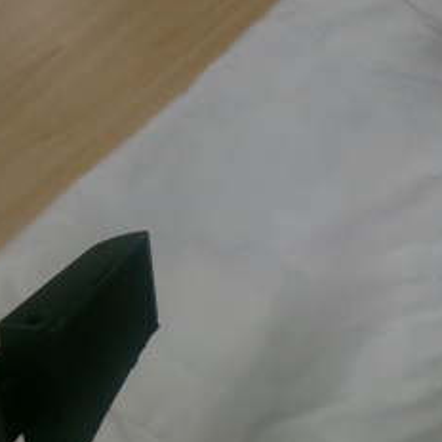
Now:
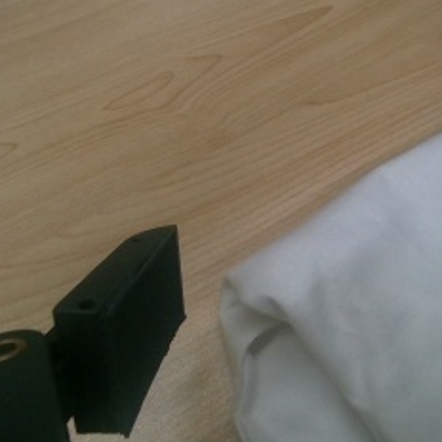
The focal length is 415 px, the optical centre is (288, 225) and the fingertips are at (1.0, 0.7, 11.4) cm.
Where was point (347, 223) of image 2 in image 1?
[45, 234]
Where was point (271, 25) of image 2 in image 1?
[9, 78]
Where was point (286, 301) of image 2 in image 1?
out of view
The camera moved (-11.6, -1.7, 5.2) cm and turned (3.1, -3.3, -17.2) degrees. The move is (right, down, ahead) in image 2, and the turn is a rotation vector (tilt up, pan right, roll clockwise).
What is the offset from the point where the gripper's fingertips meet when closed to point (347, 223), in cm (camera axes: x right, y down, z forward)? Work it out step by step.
Match in image 1: (45, 234)
Lens distortion: small
With the camera's turn undone = (45, 234) rotated by (-3.1, 3.3, 17.2) degrees = (81, 189)
Disparity in x = 81 - 347 = -266 px
Pixels from centre = 81 - 288 = -207 px
Depth = (focal length · move right - pixels from centre · move ahead) / disparity = (415 · (-11.6) - (-207) · 5.2) / (-266) = (-4814 - (-1076.4)) / (-266) = -3737.6 / (-266) = 14.1 cm
Right of the camera = (x - centre x) · depth / focal length = (347 - 288) · 14.1 / 415 = 2.0 cm
Down from the camera = (y - centre y) · depth / focal length = (223 - 225) · 14.1 / 415 = -0.1 cm
Offset = (right, down, depth) - fingertips = (2.0, -0.1, 14.1) - (1.0, 0.7, 11.4) = (1.0, -0.8, 2.7) cm
If I closed now, would that point be between the fingertips? no
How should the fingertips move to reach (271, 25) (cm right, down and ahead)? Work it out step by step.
Match in image 1: (9, 78)
Lens distortion: small
With the camera's turn undone = (9, 78) rotated by (-3.1, 3.3, 17.2) degrees = (97, 39)
Disparity in x = 97 - 271 = -174 px
Pixels from centre = 97 - 288 = -191 px
Depth = (focal length · move right - pixels from centre · move ahead) / disparity = (415 · (-11.6) - (-191) · 5.2) / (-174) = (-4814 - (-993.2)) / (-174) = -3820.8 / (-174) = 22.0 cm
Right of the camera = (x - centre x) · depth / focal length = (271 - 288) · 22.0 / 415 = -0.9 cm
Down from the camera = (y - centre y) · depth / focal length = (25 - 225) · 22.0 / 415 = -10.6 cm
Offset = (right, down, depth) - fingertips = (-0.9, -10.6, 22.0) - (1.0, 0.7, 11.4) = (-1.9, -11.3, 10.6) cm
If I closed now, would that point be between the fingertips? no
